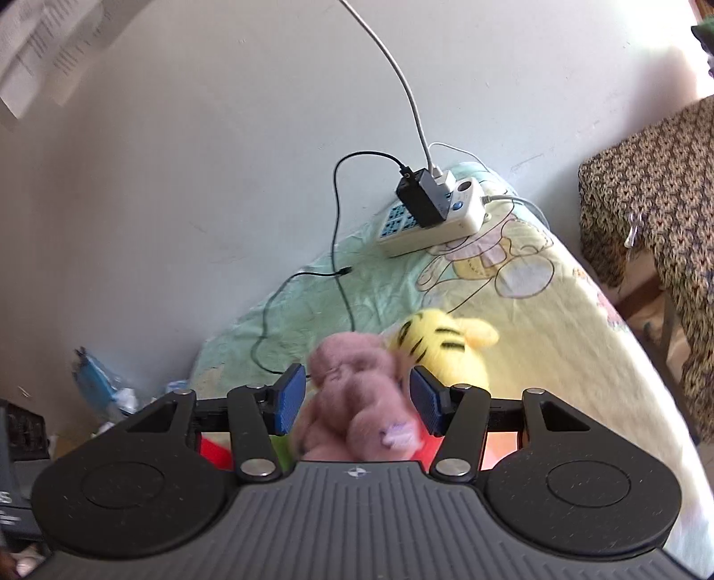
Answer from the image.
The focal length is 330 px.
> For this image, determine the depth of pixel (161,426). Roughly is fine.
7 centimetres
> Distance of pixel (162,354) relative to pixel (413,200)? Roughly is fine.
81 centimetres
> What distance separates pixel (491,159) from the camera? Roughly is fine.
55 centimetres
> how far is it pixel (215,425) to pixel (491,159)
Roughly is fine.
62 centimetres
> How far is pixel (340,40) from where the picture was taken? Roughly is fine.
43 centimetres
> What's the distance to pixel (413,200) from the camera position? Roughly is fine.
39 centimetres
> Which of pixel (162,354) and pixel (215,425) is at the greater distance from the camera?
pixel (162,354)
